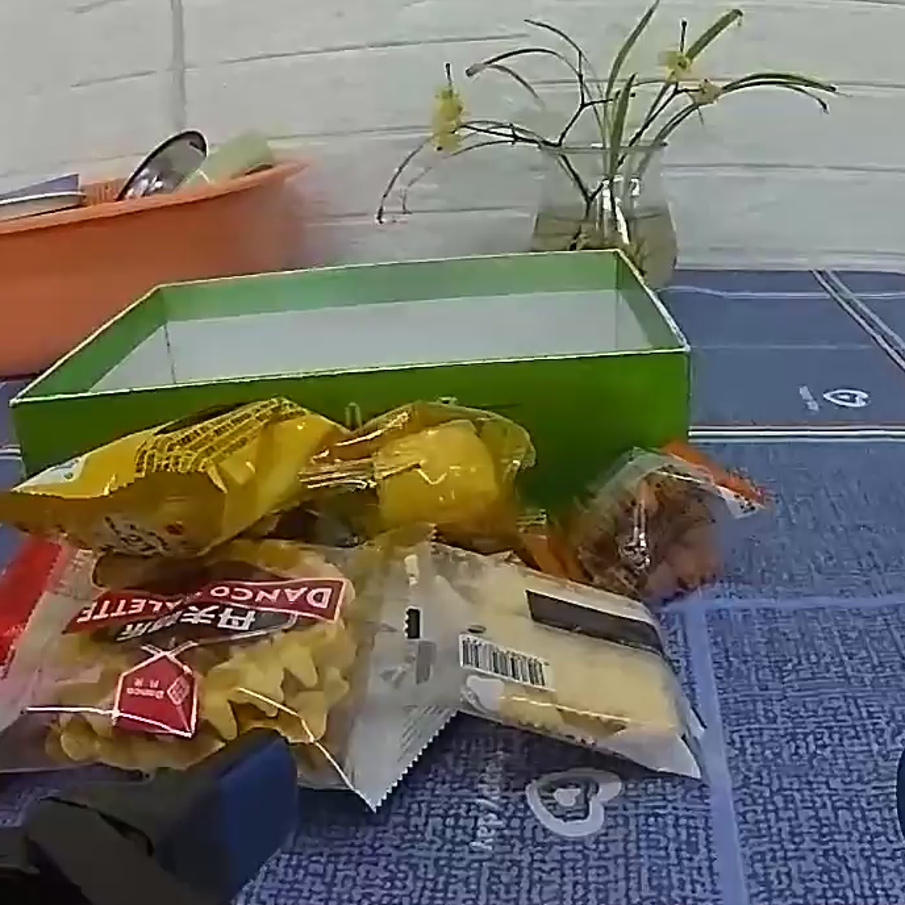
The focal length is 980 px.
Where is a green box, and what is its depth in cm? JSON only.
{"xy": [403, 320], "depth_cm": 56.4}
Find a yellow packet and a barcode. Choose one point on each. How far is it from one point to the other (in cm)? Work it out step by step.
Yellow packet: at (184, 487), depth ~ 24.2 cm
Barcode: at (476, 653), depth ~ 24.6 cm
Gap in the image plane ~ 8.8 cm
Depth gap = 24.6 - 24.2 = 0.4 cm
Straight-line distance = sqrt(gap in the image plane**2 + depth gap**2) = sqrt(8.8**2 + 0.4**2) = 8.8 cm
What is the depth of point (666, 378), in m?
0.378
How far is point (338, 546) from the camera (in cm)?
29.1
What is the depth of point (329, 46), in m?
0.772
